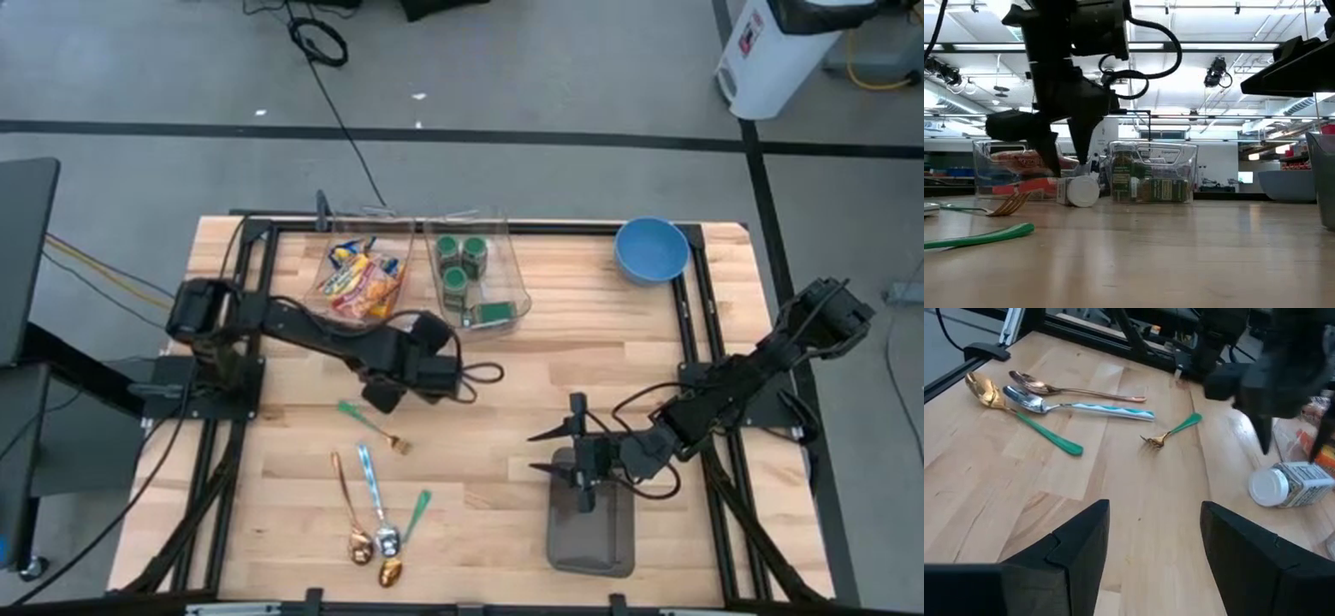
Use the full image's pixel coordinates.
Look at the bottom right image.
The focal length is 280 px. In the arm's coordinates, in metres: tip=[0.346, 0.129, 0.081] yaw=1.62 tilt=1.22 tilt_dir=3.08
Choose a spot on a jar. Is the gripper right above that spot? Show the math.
Jar: at (1289, 485)
Going straight down, the gripper lands at: (1099, 612)
Offset right in the picture ≈ 0.181 m
Offset up in the picture ≈ 0.131 m
Picture right, in the arm's axes = (cos(yaw), sin(yaw)) = (cos(1.62), sin(1.62)) = (-0.049, 0.999)
Picture up, in the arm's axes = (-sin(yaw), cos(yaw)) = (-0.999, -0.049)
Move = offset right × picture right + offset up × picture up = 0.181 × (-0.049, 0.999) + 0.131 × (-0.999, -0.049) = (-0.140, 0.174) m
Target = tip + move = (0.346, 0.129) + (-0.140, 0.174) = (0.206, 0.303) m
Distance to move = √((-0.140)² + 0.174²) = 0.223 m
Lined up (within 0.02 m)? 0.223 ≥ 0.02, so no
